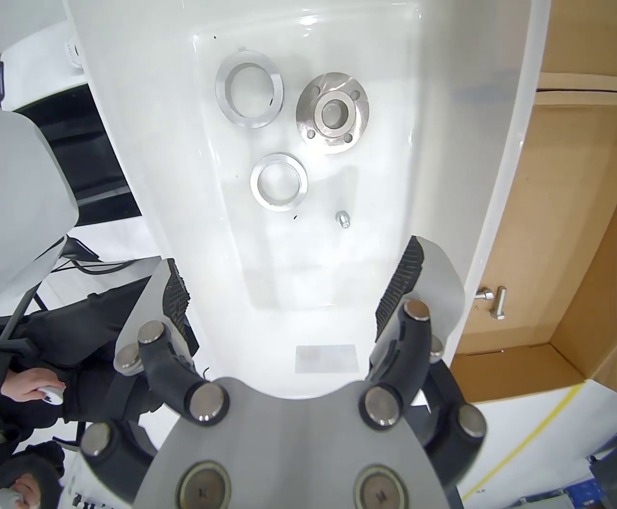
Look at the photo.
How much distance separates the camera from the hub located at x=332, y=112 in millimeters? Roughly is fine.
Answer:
162 millimeters
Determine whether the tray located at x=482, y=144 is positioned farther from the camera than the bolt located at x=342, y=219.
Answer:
No
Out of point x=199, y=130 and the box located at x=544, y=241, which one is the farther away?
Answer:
The box located at x=544, y=241
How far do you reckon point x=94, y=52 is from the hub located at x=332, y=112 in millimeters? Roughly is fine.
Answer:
135 millimeters
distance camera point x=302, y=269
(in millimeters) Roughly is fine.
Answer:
255 millimeters
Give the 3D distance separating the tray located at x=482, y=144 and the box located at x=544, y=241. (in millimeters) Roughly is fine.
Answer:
204 millimeters
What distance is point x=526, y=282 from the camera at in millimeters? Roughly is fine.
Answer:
253 millimeters
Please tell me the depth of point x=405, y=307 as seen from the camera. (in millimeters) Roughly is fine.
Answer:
80 millimeters
